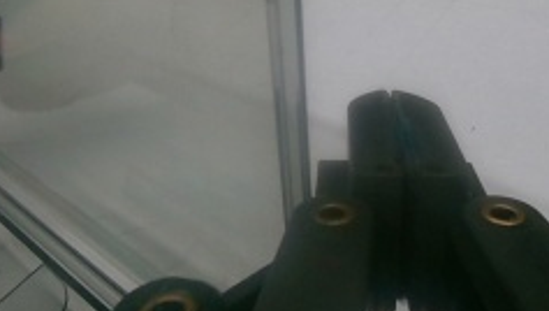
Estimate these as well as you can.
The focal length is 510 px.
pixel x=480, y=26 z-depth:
251 mm
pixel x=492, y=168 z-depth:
188 mm
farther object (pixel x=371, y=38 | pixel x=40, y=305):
pixel x=371, y=38
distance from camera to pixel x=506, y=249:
61 mm
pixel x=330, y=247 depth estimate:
67 mm
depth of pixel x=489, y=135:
200 mm
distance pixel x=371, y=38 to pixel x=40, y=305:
196 mm
